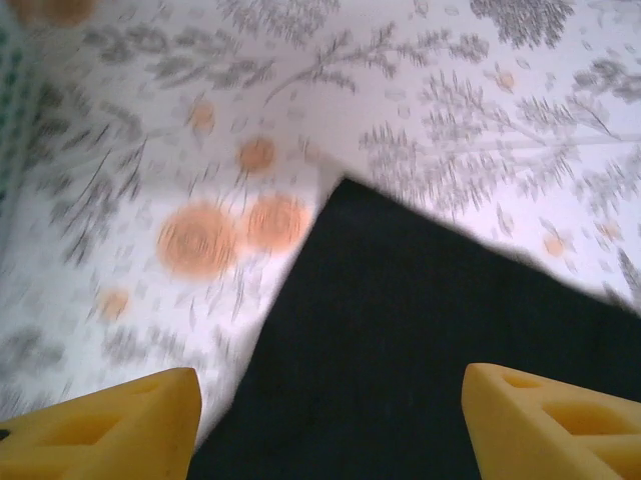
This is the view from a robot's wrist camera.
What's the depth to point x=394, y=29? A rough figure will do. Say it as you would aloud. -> Twenty-two centimetres
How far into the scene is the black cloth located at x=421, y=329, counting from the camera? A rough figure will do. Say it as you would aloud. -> Twenty centimetres
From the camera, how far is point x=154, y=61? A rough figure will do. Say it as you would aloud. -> Twenty-two centimetres
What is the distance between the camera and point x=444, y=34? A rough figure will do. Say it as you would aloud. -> Twenty-two centimetres
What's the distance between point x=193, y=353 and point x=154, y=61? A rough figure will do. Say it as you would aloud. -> Sixteen centimetres
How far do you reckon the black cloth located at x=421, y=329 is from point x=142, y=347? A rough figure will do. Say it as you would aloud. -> Fourteen centimetres
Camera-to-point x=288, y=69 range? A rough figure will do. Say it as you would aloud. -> Twenty-two centimetres
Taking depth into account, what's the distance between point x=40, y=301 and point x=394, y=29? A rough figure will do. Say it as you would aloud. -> Twenty-four centimetres
